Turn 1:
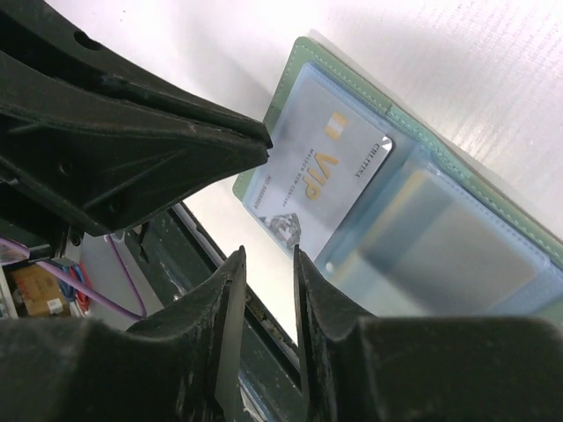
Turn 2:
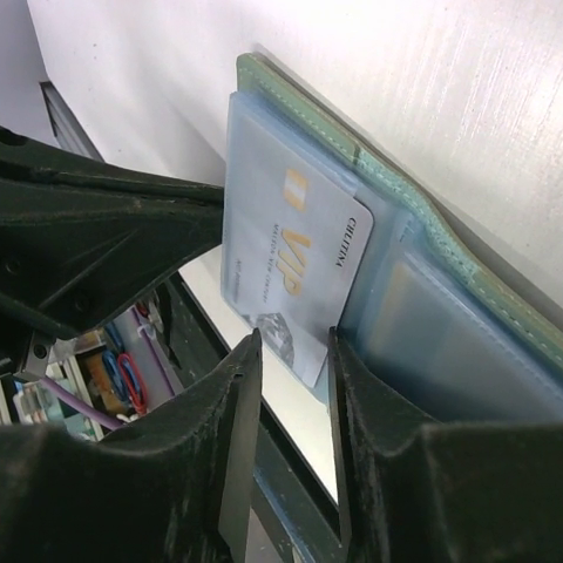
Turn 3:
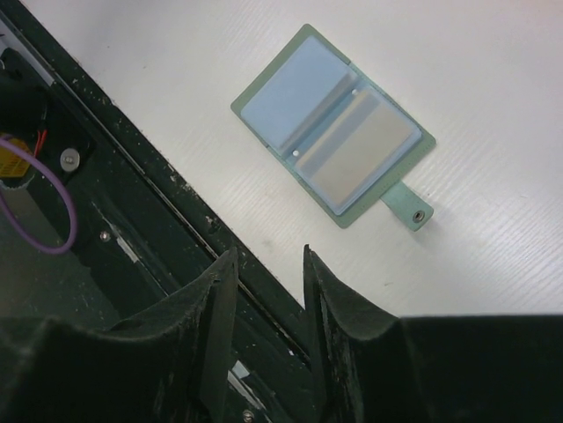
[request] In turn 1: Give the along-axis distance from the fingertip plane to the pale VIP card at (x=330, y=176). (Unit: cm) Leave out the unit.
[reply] 4.1
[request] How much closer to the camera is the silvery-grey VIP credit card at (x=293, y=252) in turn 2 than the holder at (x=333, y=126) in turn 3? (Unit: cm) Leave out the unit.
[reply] 15.3
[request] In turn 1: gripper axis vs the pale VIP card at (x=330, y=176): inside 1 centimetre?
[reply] nope
